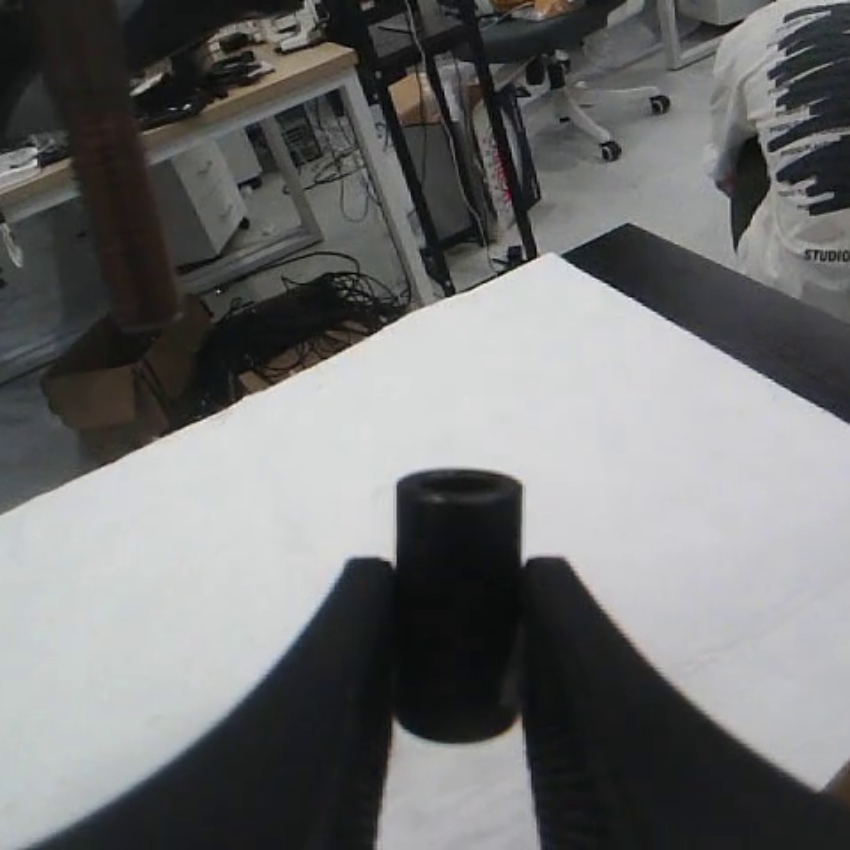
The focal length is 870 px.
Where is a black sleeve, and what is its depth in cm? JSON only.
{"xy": [459, 594], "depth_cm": 11.0}
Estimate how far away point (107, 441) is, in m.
2.060
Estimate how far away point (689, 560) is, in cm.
43.3
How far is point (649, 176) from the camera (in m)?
2.594
